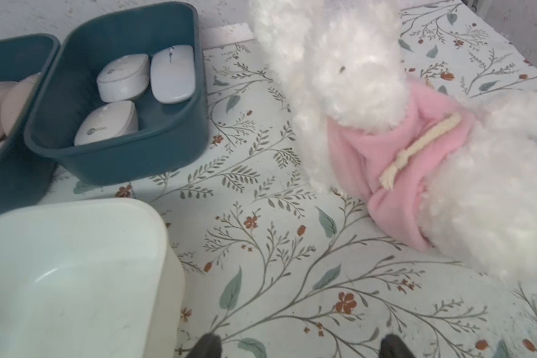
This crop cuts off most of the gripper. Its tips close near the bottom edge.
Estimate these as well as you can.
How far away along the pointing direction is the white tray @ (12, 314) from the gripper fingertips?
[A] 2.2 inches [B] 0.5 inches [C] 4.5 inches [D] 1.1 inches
[C] 4.5 inches
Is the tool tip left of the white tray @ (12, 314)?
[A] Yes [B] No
[B] No
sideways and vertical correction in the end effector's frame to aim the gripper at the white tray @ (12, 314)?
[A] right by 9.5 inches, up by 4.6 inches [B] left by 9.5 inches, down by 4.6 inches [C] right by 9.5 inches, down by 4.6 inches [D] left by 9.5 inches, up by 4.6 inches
[B] left by 9.5 inches, down by 4.6 inches
